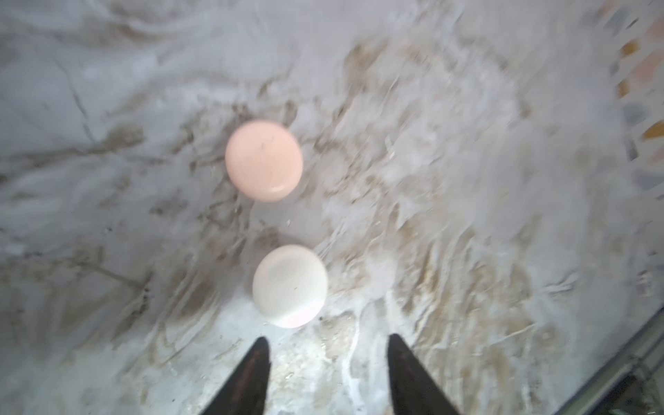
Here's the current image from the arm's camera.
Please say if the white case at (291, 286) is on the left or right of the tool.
left

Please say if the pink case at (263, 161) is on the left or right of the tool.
left

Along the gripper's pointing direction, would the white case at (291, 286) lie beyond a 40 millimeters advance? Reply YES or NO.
YES

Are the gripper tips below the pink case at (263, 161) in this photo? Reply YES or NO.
YES

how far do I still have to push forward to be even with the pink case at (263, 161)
3.4 inches

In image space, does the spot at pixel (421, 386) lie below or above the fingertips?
below

